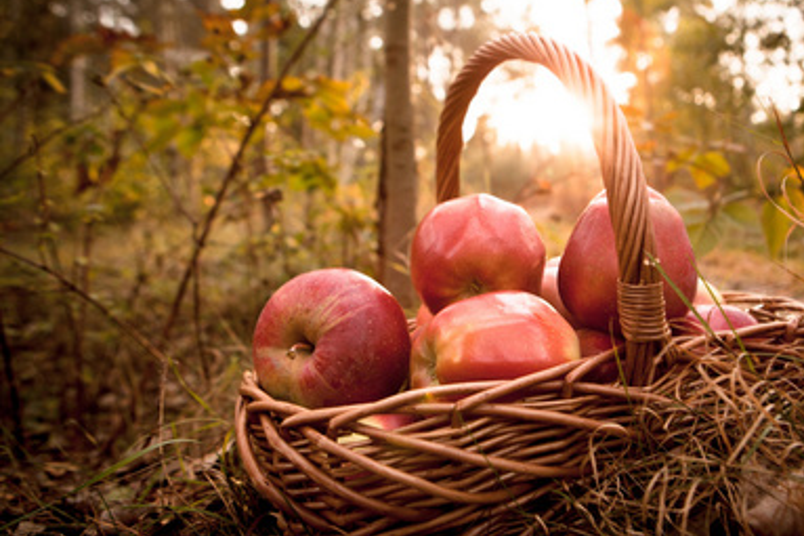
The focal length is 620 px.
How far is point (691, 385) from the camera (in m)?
0.297
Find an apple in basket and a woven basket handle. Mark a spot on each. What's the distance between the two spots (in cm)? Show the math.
Apple in basket: pixel (492, 341), depth ~ 31.2 cm
Woven basket handle: pixel (614, 177), depth ~ 29.5 cm
Offset across the image ~ 9.8 cm
Depth offset = 31.2 - 29.5 = 1.7 cm
Total distance = sqrt(offset across the image**2 + depth offset**2) = sqrt(9.8**2 + 1.7**2) = 9.9 cm
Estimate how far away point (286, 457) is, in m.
0.273
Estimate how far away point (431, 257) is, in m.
0.377
